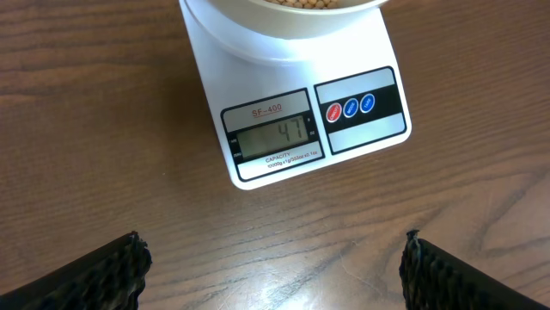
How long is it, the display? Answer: 5.1 centimeters or so.
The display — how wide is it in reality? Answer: I'd estimate 2.0 centimeters.
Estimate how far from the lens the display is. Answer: Depth: 20.9 centimeters.
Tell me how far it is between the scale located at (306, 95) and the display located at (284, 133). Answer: About 3.4 centimeters, straight-line.
